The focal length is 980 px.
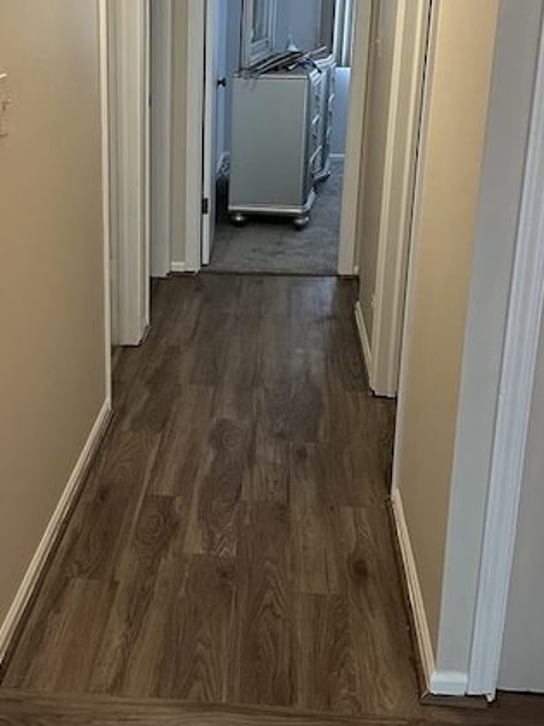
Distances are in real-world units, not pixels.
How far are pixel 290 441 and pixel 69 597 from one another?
110 centimetres

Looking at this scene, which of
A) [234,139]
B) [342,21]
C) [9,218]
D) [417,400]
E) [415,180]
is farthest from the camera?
[342,21]

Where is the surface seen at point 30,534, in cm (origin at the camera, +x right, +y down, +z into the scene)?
(-60, 42, 240)

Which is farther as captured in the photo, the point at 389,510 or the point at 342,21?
the point at 342,21

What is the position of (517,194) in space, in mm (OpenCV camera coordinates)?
(442, -308, 1811)

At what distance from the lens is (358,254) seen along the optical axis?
499 centimetres

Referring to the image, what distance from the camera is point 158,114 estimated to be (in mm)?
4526

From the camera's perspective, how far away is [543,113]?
5.75 feet

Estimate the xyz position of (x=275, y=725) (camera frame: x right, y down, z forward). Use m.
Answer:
(0.00, 0.74, 2.08)

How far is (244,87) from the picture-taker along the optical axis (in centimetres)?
572

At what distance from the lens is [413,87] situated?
314 cm

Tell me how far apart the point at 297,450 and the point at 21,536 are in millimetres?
1176

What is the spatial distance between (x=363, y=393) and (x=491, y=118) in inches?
80.7

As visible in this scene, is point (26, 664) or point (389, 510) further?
point (389, 510)

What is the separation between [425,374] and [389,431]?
1.02 m

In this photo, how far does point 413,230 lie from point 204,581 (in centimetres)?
110

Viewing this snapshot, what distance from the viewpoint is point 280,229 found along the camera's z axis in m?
6.05

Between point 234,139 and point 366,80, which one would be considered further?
point 234,139

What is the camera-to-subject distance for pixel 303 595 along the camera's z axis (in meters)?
2.51

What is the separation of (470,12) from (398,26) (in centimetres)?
142

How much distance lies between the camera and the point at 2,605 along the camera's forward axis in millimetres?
2190

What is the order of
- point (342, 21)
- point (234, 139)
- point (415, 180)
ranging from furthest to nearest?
point (342, 21), point (234, 139), point (415, 180)

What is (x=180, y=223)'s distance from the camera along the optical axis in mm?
5076
